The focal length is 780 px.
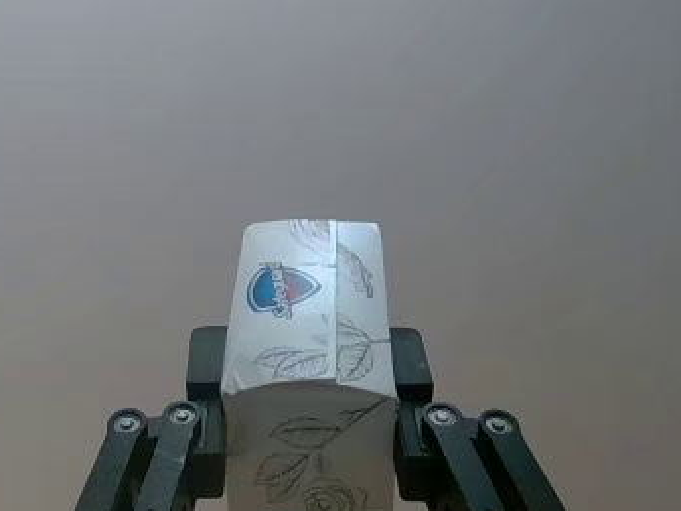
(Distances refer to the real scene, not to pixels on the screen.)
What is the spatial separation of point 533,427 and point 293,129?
21.4 cm

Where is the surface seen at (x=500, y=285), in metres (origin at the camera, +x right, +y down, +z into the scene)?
(0.087, 0.016, 0.441)

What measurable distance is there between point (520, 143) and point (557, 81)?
3.9 cm

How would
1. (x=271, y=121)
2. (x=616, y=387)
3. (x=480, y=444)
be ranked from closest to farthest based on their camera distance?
(x=480, y=444) → (x=616, y=387) → (x=271, y=121)

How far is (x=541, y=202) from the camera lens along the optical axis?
438 mm

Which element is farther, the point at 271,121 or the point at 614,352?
the point at 271,121

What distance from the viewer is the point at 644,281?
43.0 centimetres

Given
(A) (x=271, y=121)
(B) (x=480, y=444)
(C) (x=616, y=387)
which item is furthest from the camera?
(A) (x=271, y=121)

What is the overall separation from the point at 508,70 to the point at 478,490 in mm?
341

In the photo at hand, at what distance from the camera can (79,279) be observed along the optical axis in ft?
1.563

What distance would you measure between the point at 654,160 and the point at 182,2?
0.287 metres

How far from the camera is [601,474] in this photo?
0.432m

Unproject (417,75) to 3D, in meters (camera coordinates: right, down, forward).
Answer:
(0.044, -0.104, 0.449)

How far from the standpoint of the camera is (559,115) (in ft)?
1.435

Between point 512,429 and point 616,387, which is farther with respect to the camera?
point 616,387

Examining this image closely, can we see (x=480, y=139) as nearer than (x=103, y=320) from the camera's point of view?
Yes

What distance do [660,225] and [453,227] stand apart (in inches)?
4.22

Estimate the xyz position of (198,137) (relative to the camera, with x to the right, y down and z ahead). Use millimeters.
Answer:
(-87, -73, 466)

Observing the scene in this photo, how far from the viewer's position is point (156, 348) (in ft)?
1.536

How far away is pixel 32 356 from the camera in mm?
481

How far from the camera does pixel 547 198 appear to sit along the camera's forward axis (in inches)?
17.25

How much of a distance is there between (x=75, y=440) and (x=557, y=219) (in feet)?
1.035

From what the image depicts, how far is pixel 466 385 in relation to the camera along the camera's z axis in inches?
17.43
